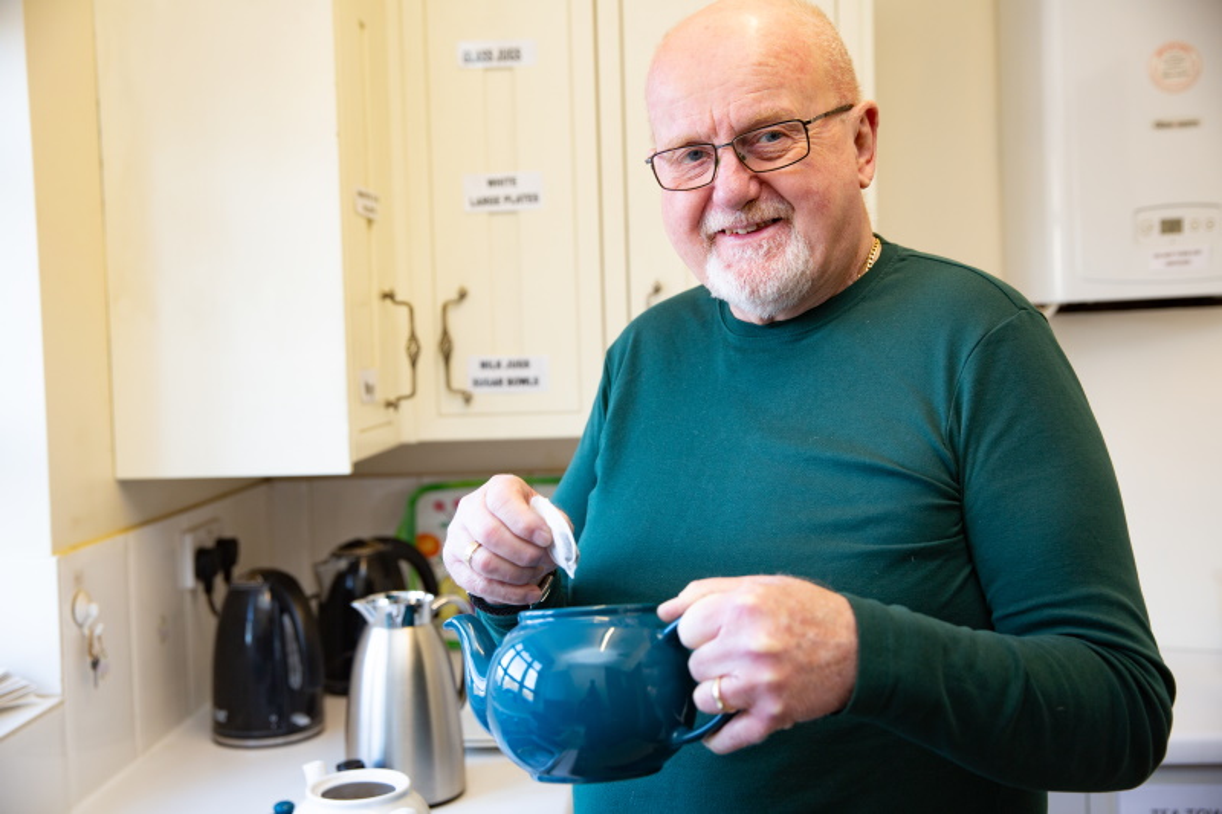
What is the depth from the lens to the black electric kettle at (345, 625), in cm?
206.8
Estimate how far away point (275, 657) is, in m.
1.78
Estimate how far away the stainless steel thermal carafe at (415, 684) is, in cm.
155.8
